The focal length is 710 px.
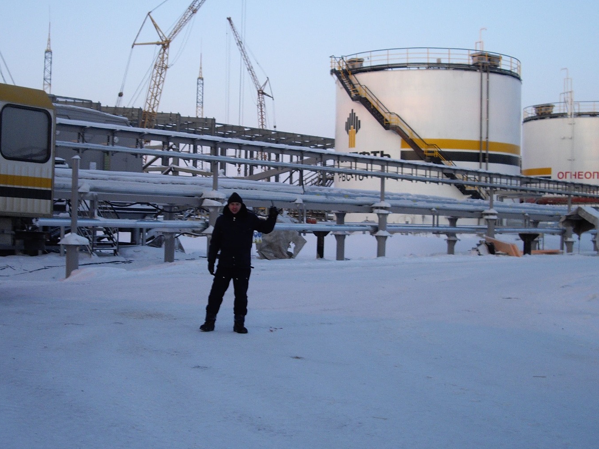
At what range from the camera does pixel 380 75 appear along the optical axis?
38.1 meters

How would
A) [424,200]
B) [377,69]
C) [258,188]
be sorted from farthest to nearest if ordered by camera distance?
[377,69]
[424,200]
[258,188]

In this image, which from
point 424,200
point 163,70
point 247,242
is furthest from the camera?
point 163,70

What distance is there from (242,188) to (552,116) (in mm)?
43185

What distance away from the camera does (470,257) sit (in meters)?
18.8

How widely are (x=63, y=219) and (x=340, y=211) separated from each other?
25.5 feet

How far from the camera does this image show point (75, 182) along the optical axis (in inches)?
411

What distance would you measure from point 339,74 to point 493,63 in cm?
816

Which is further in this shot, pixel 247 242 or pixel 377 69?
pixel 377 69

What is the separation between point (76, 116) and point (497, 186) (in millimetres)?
14389

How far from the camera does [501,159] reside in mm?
38492

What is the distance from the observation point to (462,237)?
3475cm

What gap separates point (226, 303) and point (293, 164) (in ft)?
21.0

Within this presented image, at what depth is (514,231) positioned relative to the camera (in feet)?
76.0

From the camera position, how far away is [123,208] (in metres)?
19.5

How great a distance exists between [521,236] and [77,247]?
20410 mm

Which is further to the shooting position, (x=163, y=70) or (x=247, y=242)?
(x=163, y=70)

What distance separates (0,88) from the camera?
8.75 metres

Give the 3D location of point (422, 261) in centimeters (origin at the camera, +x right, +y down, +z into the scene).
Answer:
(276, 84, 1612)

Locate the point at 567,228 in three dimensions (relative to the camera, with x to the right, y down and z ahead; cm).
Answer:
(907, 12, 2471)

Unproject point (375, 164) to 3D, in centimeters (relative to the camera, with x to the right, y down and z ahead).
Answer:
(361, -286, 3427)

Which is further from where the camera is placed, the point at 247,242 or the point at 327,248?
the point at 327,248

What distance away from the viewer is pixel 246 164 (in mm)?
14372
